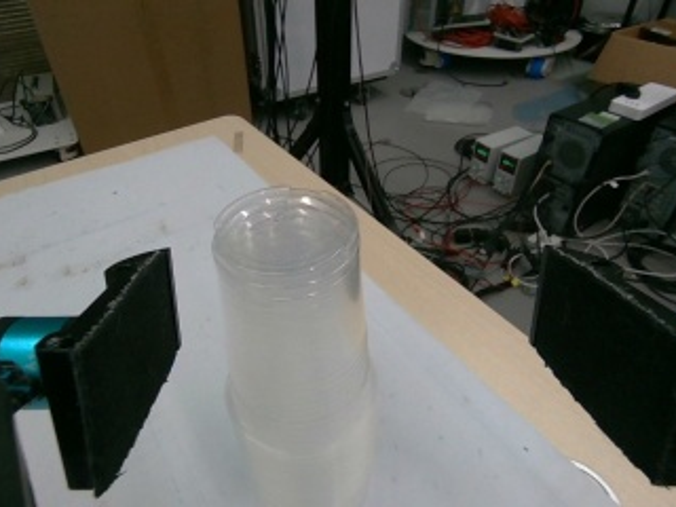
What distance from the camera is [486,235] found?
1.486 metres

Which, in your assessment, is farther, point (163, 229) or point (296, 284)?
point (163, 229)

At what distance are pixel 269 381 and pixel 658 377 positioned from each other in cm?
12.2

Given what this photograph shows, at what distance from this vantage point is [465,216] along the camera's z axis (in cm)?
162.4

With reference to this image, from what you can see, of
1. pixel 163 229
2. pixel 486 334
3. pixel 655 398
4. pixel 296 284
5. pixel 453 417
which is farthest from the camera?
pixel 163 229

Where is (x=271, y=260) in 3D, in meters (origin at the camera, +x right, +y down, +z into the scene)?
(-0.021, 0.002, 0.139)

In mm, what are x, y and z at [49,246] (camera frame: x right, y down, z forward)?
(-288, -7, 438)

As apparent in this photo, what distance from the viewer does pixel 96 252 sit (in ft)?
1.410

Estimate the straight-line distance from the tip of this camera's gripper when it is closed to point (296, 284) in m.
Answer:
0.028

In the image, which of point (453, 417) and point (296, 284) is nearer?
point (296, 284)

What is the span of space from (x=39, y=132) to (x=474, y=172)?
1.819 metres

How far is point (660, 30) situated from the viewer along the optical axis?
222.3 cm

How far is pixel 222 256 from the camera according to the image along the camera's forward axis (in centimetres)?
14.1

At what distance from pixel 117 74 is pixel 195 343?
1.715 metres

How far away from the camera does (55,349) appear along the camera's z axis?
6.0 centimetres

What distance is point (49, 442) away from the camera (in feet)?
0.925

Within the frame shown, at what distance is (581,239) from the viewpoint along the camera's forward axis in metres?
1.452

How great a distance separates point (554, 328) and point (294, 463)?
0.444 feet

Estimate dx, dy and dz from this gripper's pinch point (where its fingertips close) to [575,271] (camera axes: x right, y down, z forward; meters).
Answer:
(0.043, -0.003, -0.024)

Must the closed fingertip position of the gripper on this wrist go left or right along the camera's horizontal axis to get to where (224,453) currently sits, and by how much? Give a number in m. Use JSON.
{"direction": "left", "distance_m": 0.071}

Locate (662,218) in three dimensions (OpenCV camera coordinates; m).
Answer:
(0.940, -0.102, 1.398)

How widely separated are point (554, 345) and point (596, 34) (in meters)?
3.184

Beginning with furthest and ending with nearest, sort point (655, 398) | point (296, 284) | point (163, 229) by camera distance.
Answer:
point (163, 229) > point (296, 284) > point (655, 398)

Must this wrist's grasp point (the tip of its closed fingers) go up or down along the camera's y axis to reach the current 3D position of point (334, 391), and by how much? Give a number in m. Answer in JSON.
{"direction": "down", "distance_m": 0.046}

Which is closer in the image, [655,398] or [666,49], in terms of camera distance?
[655,398]

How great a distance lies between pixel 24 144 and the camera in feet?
5.920

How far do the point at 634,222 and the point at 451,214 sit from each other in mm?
542
